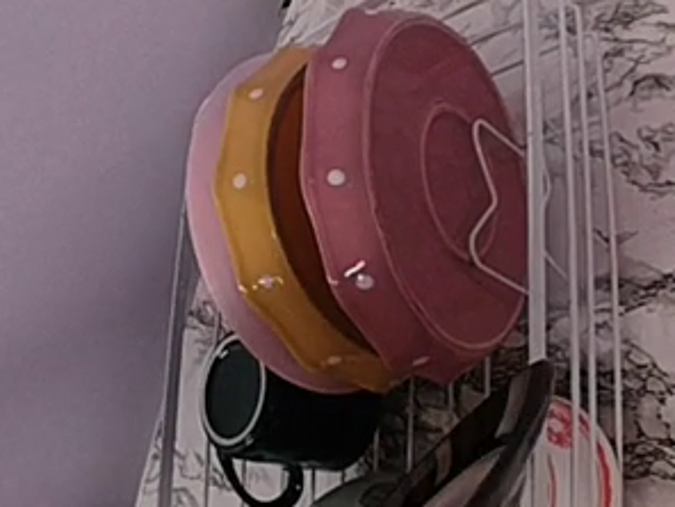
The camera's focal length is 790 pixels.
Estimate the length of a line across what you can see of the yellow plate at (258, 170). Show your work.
Actual size ≈ 14.9 cm
Edge pixels: (250, 76), (323, 370)
Apparent size = √((323 − 250)² + (370 − 76)²) = 303 px
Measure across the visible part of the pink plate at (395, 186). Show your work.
Actual size ≈ 16.9 cm
Edge pixels: (413, 14), (413, 371)
Apparent size = 371 − 14 = 357 px
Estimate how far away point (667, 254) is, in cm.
40.4
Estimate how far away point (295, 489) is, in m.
0.531
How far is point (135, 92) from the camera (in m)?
0.738
